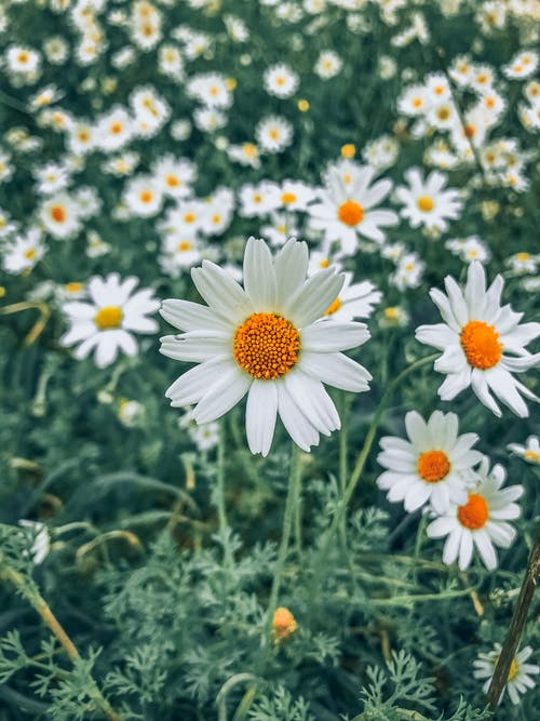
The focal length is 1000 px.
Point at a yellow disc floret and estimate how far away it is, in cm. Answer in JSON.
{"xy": [266, 346], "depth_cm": 19.5}
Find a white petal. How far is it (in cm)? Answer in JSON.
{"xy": [260, 415], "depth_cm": 19.4}
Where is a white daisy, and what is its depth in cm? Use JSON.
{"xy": [265, 346], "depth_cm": 19.5}
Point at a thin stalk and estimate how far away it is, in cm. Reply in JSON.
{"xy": [361, 466], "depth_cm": 22.3}
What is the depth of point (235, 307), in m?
0.196
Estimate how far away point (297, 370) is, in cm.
19.5
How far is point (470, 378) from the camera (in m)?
0.204
